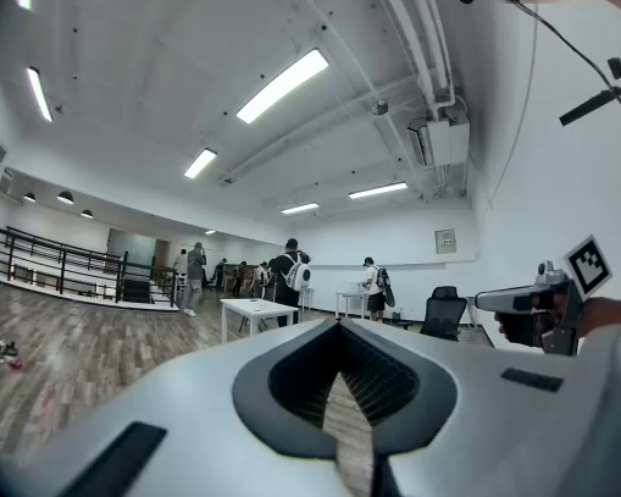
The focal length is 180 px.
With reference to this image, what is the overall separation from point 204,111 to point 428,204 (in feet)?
17.324

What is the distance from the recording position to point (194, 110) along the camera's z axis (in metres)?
2.498

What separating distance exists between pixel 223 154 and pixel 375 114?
11.026 feet

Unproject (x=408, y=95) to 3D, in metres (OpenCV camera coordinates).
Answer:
(1.277, -2.090, 1.817)

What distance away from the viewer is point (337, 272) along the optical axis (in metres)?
5.522

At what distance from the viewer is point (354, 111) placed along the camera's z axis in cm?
230.6

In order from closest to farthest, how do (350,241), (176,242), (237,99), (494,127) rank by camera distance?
(494,127) < (237,99) < (350,241) < (176,242)

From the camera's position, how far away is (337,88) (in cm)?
197.8

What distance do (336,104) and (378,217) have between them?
10.899 feet

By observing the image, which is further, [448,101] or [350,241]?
[350,241]

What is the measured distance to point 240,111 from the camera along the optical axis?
67.62 inches

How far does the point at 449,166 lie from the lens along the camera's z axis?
2.678 metres

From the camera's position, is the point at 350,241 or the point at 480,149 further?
the point at 350,241

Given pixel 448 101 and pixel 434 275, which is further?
pixel 434 275

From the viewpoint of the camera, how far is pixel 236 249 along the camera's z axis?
6501 mm

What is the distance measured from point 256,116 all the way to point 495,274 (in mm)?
3983

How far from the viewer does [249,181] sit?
464.6 cm

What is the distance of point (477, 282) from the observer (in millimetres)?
3159

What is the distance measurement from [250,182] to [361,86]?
364.3cm

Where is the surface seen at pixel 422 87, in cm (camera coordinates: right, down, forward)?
(111.8, -167.9, 128.7)

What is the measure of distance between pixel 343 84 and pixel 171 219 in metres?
4.573

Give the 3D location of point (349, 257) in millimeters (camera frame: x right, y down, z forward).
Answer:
(1129, 257, 5289)

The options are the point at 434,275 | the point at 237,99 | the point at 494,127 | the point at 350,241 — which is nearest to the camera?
the point at 494,127
